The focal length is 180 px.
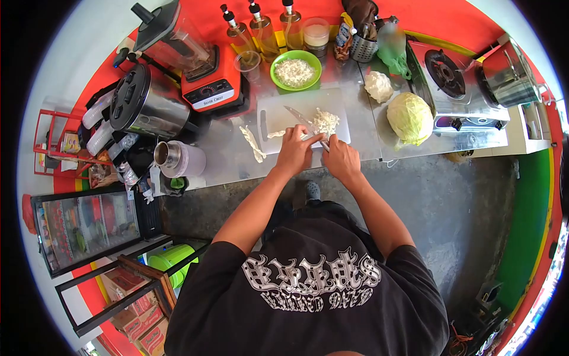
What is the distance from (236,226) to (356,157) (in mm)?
345

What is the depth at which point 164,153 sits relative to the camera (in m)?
0.464

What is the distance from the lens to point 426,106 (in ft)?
1.474

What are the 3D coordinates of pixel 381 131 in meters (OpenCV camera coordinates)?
(0.314, -0.177, 0.597)

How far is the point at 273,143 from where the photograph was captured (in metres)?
0.611

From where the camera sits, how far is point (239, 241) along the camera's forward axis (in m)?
0.350

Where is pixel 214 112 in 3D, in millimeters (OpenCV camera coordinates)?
(-339, -282, 663)

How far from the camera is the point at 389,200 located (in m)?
1.352

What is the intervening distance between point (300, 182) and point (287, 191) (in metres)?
0.117

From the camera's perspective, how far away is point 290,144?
0.496m

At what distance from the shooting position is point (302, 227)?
42.7 centimetres

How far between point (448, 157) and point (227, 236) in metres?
1.828

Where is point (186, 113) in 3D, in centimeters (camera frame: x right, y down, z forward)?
(-40.1, -24.3, 54.7)

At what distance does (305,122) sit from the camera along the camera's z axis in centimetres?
54.9

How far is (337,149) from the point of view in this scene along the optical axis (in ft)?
1.529

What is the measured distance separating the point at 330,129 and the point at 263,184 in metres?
0.293

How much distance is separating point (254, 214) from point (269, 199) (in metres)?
0.060

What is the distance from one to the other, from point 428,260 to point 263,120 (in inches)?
72.84
